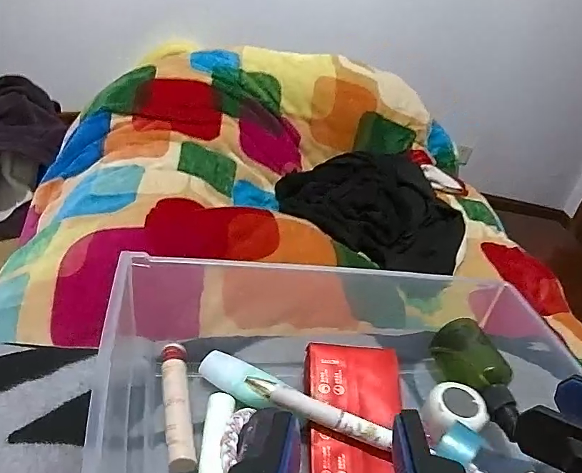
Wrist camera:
Depth estimate for the beige tube seen at column 177, row 410, please.
[1] 209 mm [2] 364 mm
=> [1]
Depth estimate for the white pen seen at column 308, row 406, please.
[1] 212 mm [2] 363 mm
=> [1]
Depth estimate for the white round jar seen at column 458, row 406, please.
[1] 231 mm [2] 108 mm
=> [1]
Depth estimate for the colourful quilt seen at column 243, row 160, please.
[1] 740 mm [2] 346 mm [3] 3391 mm [4] 1584 mm
=> [1]
Depth estimate for the surface at column 310, row 2, please.
[1] 867 mm [2] 2536 mm [3] 1483 mm
=> [3]
Depth estimate for the surface at column 155, row 81, please.
[1] 733 mm [2] 1389 mm
=> [1]
